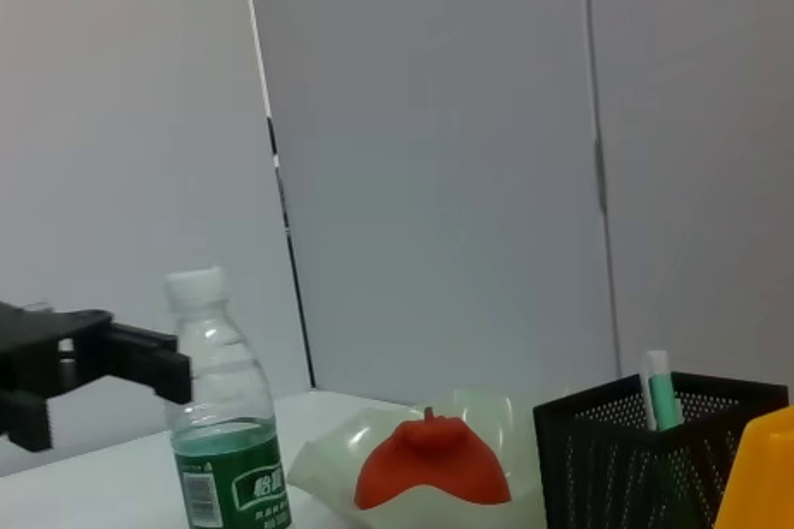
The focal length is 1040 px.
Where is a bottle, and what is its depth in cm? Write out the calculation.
Location: (222, 433)
Endpoints: (170, 438), (274, 420)
Size in the image = √((274 − 170)² + (438 − 420)²) = 106 px
True size ≈ 5.7 cm
Depth = focal length × true size ÷ size in the image = 1040 × 5.7 ÷ 106 = 55.9 cm
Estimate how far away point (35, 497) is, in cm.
83.9
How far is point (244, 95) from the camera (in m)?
0.986
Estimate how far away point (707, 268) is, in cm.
63.6
